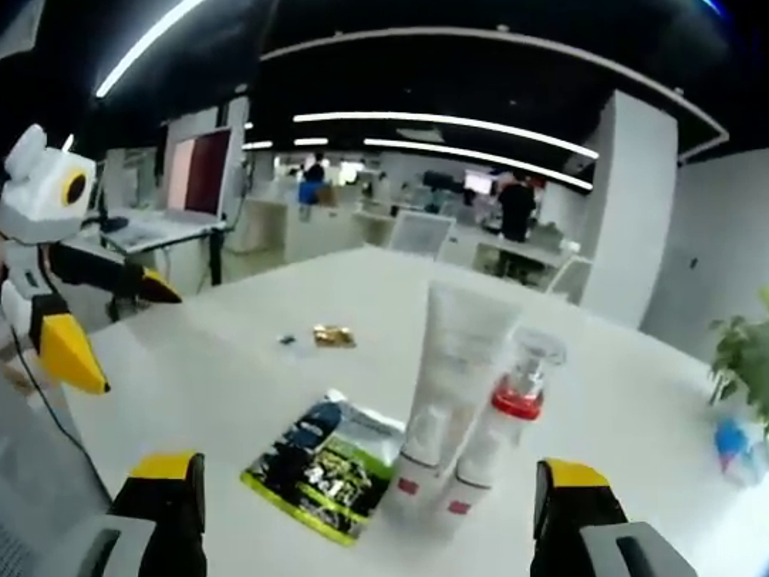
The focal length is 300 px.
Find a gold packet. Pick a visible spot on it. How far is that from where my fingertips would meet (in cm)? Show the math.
Where the fingertips would meet: pixel (386, 444), depth ~ 12.8 cm
Gold packet: pixel (329, 336), depth ~ 49.6 cm
Forward = object depth - fingertip depth = 49.6 - 12.8 = 36.8 cm
Right of the fingertips ~ -6.4 cm
Down from the fingertips ~ -3.2 cm
Distance = sqrt(forward**2 + right**2 + down**2) = sqrt(36.8**2 + (-6.4)**2 + (-3.2)**2) = 37.5 cm
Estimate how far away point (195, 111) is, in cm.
50.2
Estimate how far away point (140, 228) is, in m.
0.607
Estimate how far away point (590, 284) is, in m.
2.193
